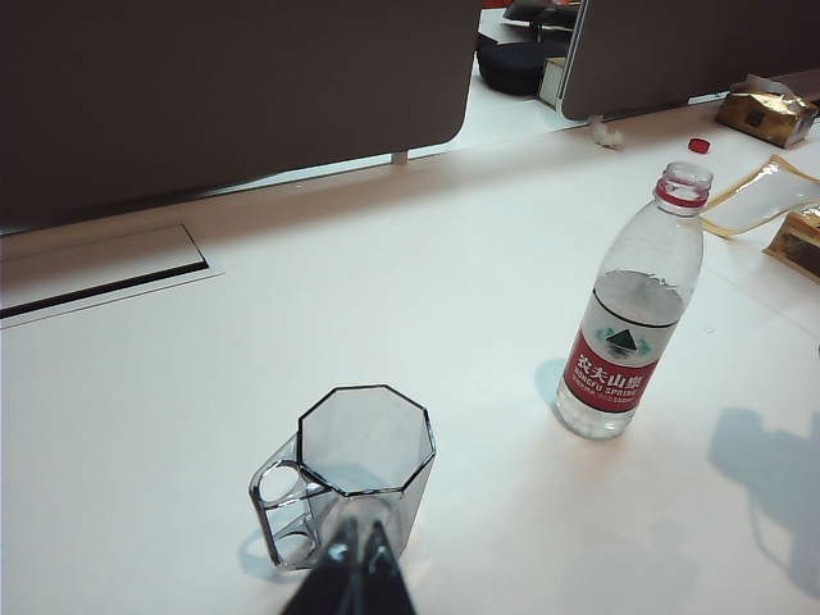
### Which way, and how far, should the hand shift sideways to be centered on the bottle at (650, 268)?
15.0 centimetres right

### Figure out the distance from the fingertips to the mug at (360, 454).
30.7 centimetres

### the depth at the bottle at (650, 268)?
36.5 centimetres

